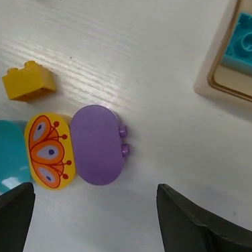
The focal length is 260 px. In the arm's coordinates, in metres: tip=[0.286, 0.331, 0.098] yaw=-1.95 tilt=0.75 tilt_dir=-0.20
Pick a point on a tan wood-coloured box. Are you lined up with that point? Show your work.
Tan wood-coloured box: pixel (206, 84)
Going straight down, the gripper lands at: (109, 170)
Offset right in the picture ~ 0.075 m
Offset up in the picture ~ 0.069 m
Picture right, in the arm's axes = (cos(yaw), sin(yaw)) = (cos(-1.95), sin(-1.95)) = (-0.370, -0.929)
Picture up, in the arm's axes = (-sin(yaw), cos(yaw)) = (0.929, -0.370)
Move = offset right * picture right + offset up * picture up = 0.075 * (-0.370, -0.929) + 0.069 * (0.929, -0.370) = (0.036, -0.095) m
Target = tip + move = (0.286, 0.331) + (0.036, -0.095) = (0.322, 0.236) m
Length of the move = sqrt(0.036**2 + (-0.095)**2) = 0.102 m
Lined up (within 0.02 m)? 0.102 >= 0.02, so no
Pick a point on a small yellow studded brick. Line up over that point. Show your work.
Small yellow studded brick: pixel (27, 80)
Going straight down, the gripper lands at: (109, 170)
Offset right in the picture ~ -0.064 m
Offset up in the picture ~ 0.069 m
Picture right, in the arm's axes = (cos(yaw), sin(yaw)) = (cos(-1.95), sin(-1.95)) = (-0.370, -0.929)
Picture up, in the arm's axes = (-sin(yaw), cos(yaw)) = (0.929, -0.370)
Move = offset right * picture right + offset up * picture up = -0.064 * (-0.370, -0.929) + 0.069 * (0.929, -0.370) = (0.088, 0.034) m
Target = tip + move = (0.286, 0.331) + (0.088, 0.034) = (0.374, 0.365) m
Length of the move = sqrt(0.088**2 + 0.034**2) = 0.094 m
Lined up before the move (within 0.02 m)? 0.094 >= 0.02, so no
